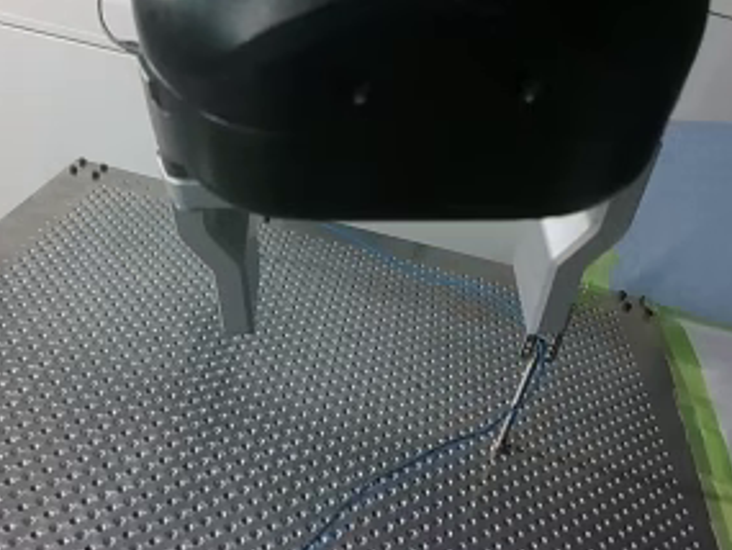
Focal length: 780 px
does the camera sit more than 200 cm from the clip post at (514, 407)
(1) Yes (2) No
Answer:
(2)
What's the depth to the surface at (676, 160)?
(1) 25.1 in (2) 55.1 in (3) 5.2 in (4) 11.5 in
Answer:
(2)
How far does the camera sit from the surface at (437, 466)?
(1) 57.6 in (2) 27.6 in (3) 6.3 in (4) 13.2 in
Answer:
(2)
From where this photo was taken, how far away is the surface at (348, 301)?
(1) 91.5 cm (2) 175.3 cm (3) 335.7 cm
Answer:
(1)
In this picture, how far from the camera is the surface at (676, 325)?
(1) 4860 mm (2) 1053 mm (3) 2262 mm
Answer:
(2)
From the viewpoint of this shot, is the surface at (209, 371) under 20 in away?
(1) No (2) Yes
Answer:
(1)
